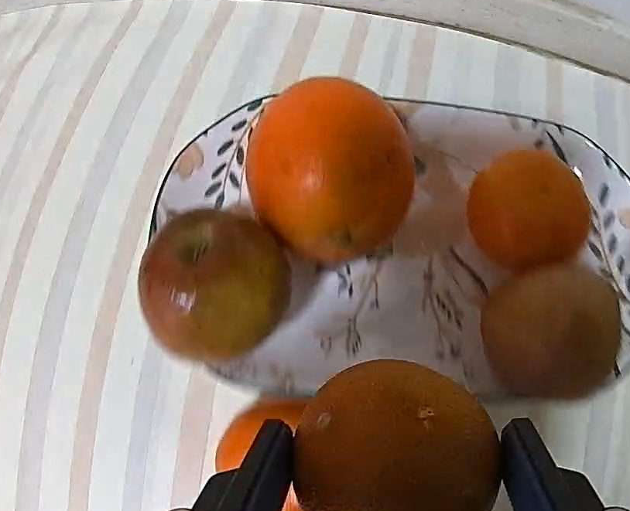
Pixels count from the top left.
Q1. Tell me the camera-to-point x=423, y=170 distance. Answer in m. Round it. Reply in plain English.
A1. Roughly 0.26 m.

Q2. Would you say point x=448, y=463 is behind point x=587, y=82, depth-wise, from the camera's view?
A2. No

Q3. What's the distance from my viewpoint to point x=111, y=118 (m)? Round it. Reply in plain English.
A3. Estimated at 0.29 m.

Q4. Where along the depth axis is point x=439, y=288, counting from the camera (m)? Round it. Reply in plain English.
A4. It's about 0.24 m away.

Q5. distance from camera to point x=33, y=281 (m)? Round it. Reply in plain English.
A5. About 0.26 m from the camera.

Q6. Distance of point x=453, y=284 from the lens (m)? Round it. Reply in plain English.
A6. The camera is 0.24 m from point x=453, y=284.

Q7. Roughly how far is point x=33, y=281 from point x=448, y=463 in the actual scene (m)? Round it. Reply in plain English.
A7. Just about 0.26 m.

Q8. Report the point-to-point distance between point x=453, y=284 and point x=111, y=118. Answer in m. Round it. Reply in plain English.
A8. 0.24 m or so.

